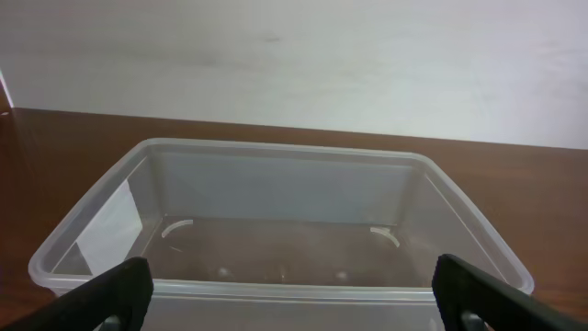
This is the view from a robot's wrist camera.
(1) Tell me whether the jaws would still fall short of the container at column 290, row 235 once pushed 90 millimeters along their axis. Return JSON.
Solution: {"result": true}
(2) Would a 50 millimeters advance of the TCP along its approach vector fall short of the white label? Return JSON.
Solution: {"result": true}
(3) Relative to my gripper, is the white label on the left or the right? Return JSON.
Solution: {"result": "left"}
